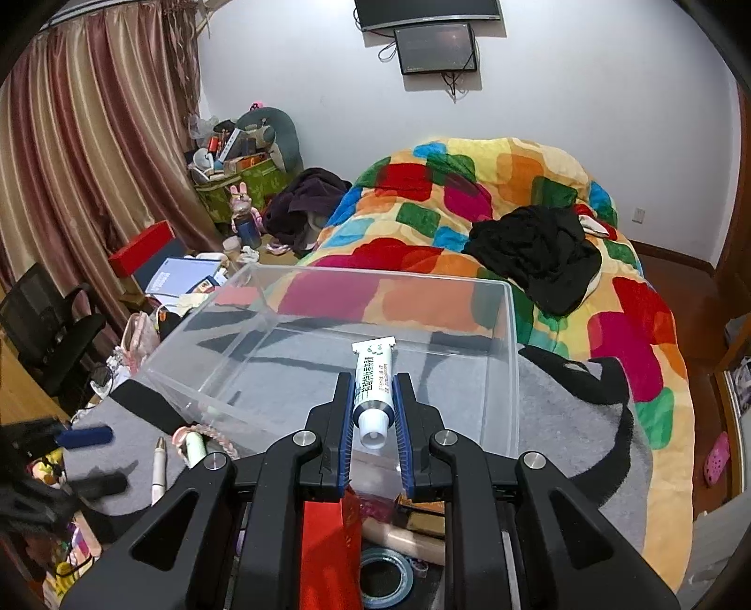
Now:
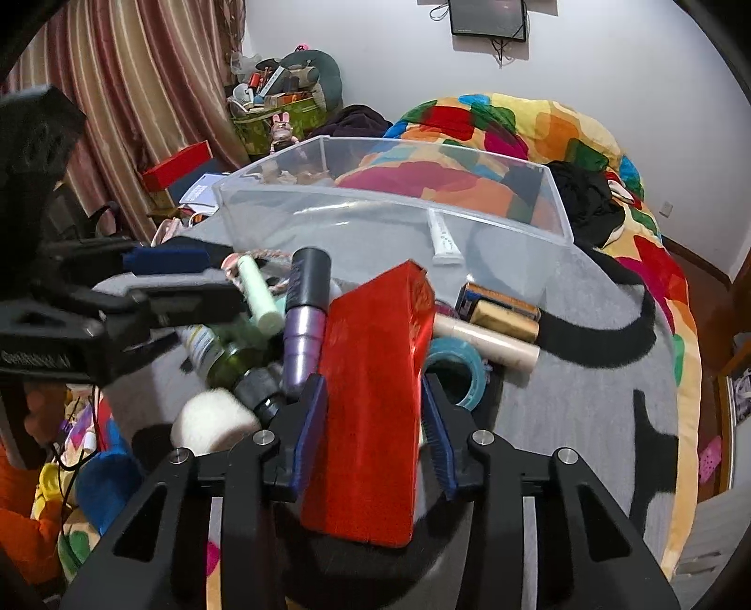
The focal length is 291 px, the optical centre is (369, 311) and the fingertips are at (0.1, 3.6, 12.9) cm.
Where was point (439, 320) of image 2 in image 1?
[370, 526]
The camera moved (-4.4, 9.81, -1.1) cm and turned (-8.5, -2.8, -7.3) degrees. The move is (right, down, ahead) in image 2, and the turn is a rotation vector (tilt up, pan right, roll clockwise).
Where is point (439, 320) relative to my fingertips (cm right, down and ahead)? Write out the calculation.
Match in image 1: (370, 526)
Lens distortion: too large to triangulate
Depth by eye ~ 16.0 cm
Right of the camera = (x - centre x) * depth / focal length = (439 - 369) * 16.0 / 291 = 3.8 cm
Down from the camera = (y - centre y) * depth / focal length = (320 - 311) * 16.0 / 291 = 0.5 cm
From the fingertips = (right, down, depth) - fingertips = (3.8, 0.5, 16.0) - (0.1, 3.6, 12.9) = (3.7, -3.1, 3.1) cm
Between the fingers? no
